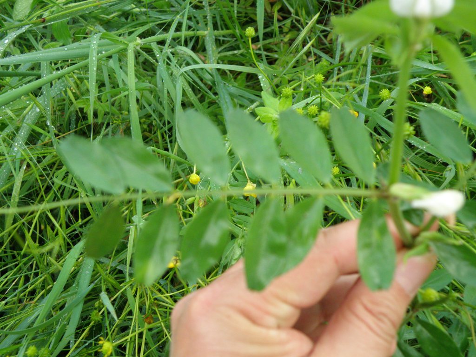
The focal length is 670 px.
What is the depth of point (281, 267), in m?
0.234
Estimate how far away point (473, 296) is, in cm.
33.2
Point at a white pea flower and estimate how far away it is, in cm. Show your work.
Location: (440, 202)
Endpoints: (411, 204), (464, 200)
Apparent span = sqrt((464 - 411)^2 + (204 - 200)^2) = 53 px
Real span: about 1.7 cm
Distance = focal length * real span / apparent span = 670 * 1.7 / 53 = 21.5 cm
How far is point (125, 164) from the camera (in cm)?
24.1
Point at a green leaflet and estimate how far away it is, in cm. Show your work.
Location: (376, 248)
Endpoints: (372, 201), (378, 289)
Apparent span = sqrt((378 - 372)^2 + (289 - 201)^2) = 88 px
Real span: about 3.1 cm
Distance = focal length * real span / apparent span = 670 * 3.1 / 88 = 23.6 cm
